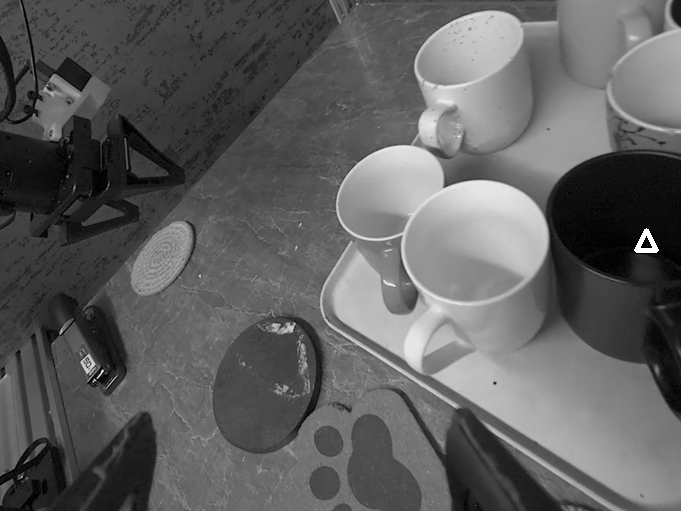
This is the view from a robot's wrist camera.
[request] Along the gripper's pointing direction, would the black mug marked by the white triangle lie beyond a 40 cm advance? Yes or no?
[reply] no
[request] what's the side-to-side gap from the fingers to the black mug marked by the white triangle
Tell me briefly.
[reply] It's 23.8 cm right.
